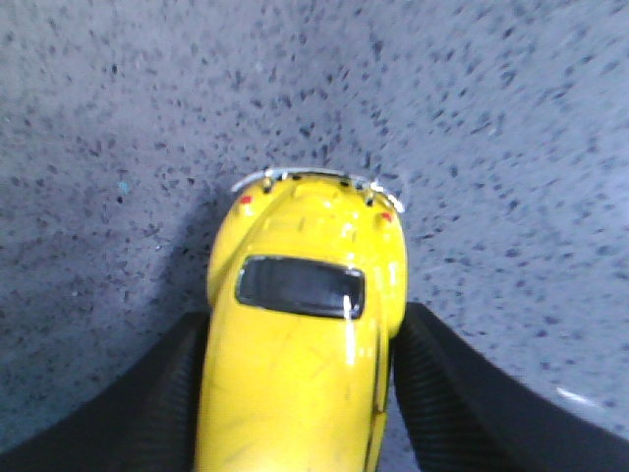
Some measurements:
[request] What's the distance to pixel (119,43) from the camera position? Round it.
[reply] about 6 inches
[request] Is pixel (33,456) or pixel (354,25) the nearer one?
[reply] pixel (33,456)
[request] Depth estimate for pixel (537,354), please. Round it.
[reply] about 5 inches
[request] Work out how far pixel (378,102) is from the camera's viewpoint. Round it.
[reply] about 5 inches
[request] Find the real distance, not the image one, between pixel (537,354) and pixel (33,456). Round it.
[reply] about 5 inches
[request] What's the depth to pixel (13,356)? Round it.
[reply] about 6 inches
[request] Between pixel (119,43) and pixel (120,348), how far is it? Round it.
[reply] about 4 inches
[request] If you measured straight from pixel (378,102) to pixel (354,25) with a ruler, what would you get? Round it.
[reply] about 1 inch
